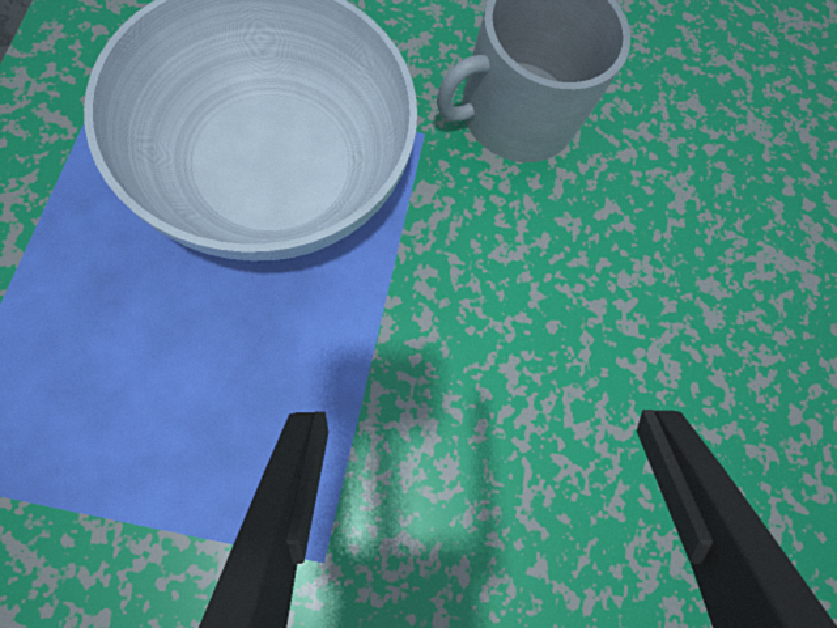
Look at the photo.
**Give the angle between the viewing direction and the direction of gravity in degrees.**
18°

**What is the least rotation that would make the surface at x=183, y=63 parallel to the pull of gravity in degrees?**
34°

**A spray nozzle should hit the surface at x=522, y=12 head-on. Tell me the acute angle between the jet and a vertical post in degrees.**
90°

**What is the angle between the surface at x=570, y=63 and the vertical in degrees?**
2°

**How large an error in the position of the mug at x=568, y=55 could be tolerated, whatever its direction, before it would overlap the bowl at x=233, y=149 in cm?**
2.1 cm

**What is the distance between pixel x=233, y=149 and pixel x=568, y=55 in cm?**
25.5 cm

